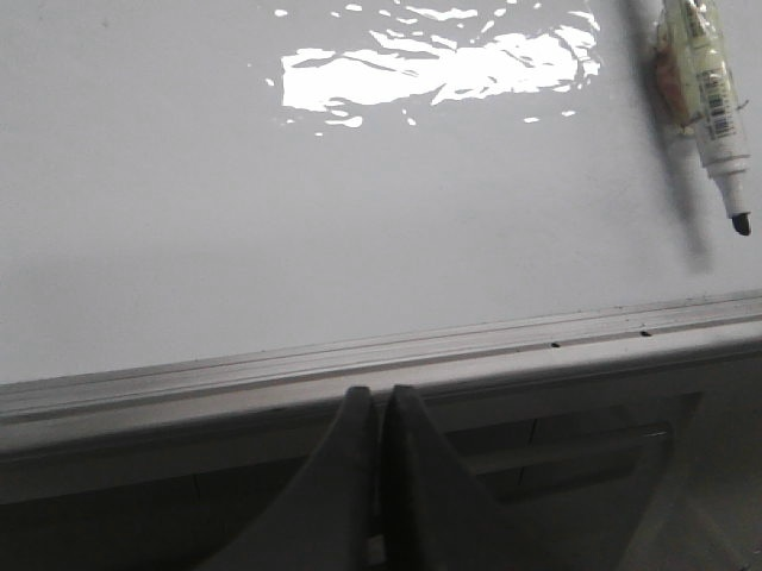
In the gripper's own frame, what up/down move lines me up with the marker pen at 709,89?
It's 5.5 cm up.
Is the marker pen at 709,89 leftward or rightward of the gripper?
Right, I think.
